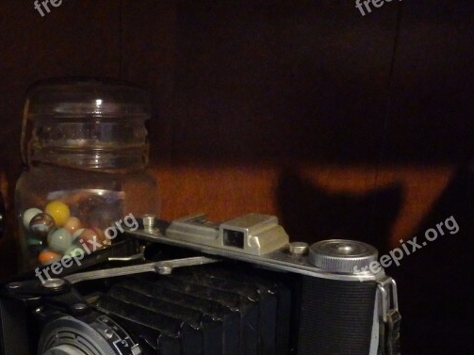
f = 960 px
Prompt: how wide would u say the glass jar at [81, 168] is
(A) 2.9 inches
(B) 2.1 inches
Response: (A)

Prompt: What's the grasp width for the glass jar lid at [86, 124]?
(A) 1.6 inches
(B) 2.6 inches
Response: (B)

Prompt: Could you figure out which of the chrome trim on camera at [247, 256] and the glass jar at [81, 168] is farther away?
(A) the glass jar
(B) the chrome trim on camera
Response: (A)

